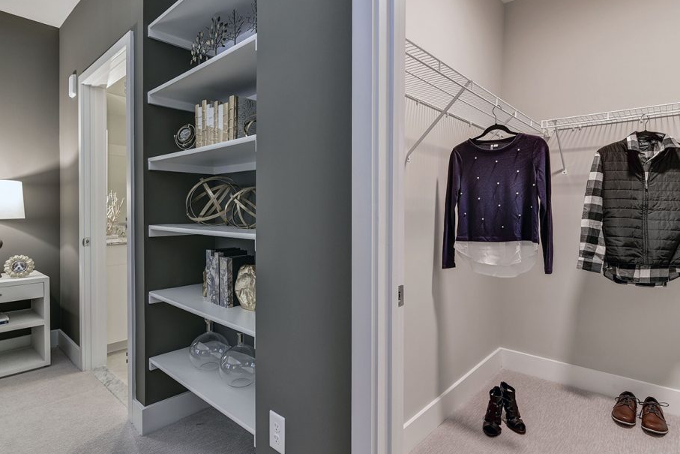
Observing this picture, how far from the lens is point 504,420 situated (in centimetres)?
210

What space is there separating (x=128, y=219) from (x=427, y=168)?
1598mm

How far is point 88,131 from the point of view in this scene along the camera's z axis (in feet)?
8.39

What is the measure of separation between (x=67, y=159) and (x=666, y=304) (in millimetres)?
4105

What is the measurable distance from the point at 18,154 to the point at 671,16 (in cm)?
440

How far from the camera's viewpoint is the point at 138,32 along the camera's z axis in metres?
1.87

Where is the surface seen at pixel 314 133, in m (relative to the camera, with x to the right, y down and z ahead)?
(-0.08, -0.27, 1.10)

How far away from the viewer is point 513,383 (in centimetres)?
257

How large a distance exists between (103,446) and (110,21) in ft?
7.57

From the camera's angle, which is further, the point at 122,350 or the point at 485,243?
the point at 122,350

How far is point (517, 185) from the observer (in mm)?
1980

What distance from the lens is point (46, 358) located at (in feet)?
8.77

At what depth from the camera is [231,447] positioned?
1.84m

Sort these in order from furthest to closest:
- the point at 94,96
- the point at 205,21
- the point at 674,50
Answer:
the point at 94,96 → the point at 674,50 → the point at 205,21

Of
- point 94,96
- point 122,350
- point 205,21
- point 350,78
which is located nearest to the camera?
point 350,78

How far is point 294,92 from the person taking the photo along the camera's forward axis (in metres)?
1.15

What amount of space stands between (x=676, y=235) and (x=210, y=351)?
244 centimetres

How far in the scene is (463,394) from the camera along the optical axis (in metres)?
2.29

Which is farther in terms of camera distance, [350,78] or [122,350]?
[122,350]

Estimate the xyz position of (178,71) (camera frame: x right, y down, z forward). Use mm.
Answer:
(-879, -842, 2001)

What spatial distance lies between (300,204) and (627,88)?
2.26 meters

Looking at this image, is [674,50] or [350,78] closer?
[350,78]

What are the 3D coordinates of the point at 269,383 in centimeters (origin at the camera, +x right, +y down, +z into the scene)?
(-24, 52, 127)
